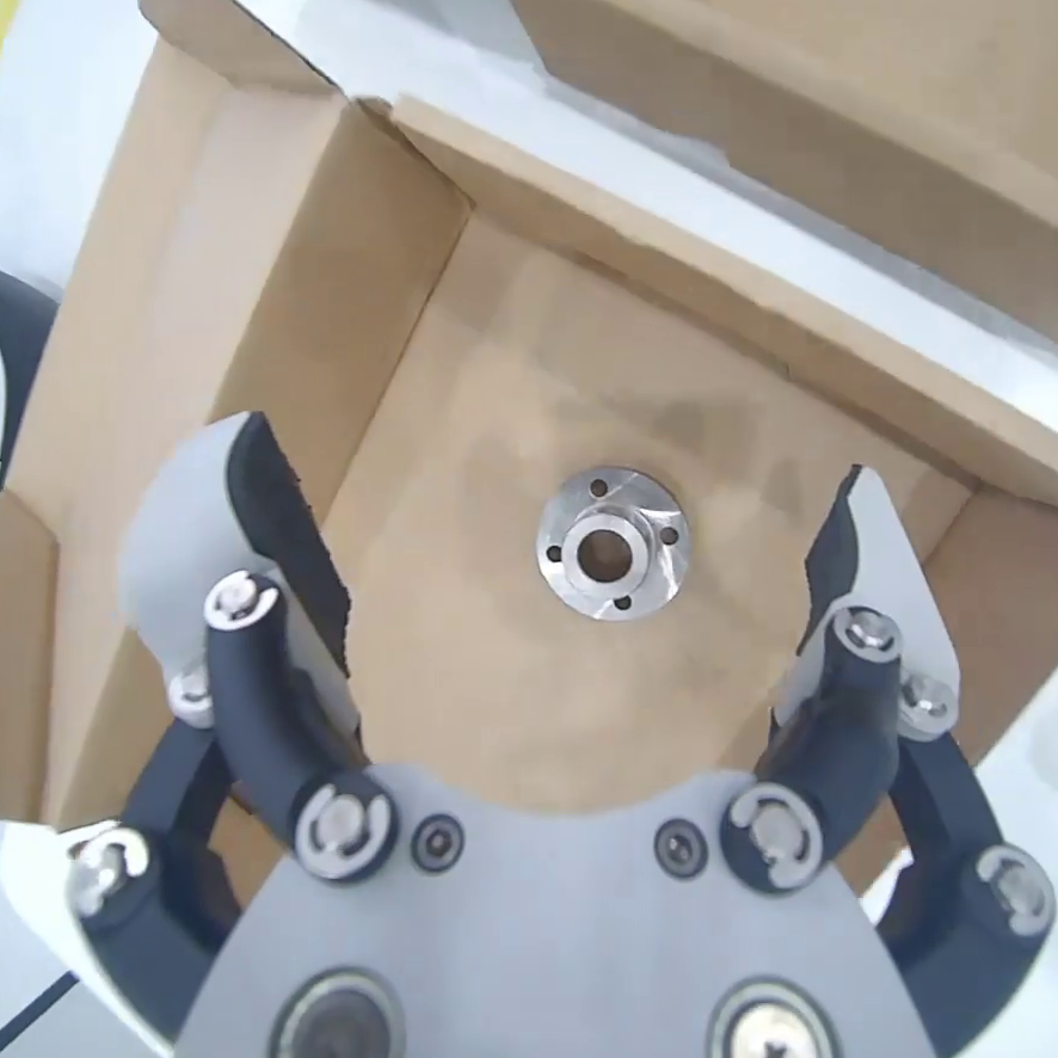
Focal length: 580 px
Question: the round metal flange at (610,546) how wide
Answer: ~5 centimeters

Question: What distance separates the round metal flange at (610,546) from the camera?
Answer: ~20 centimeters

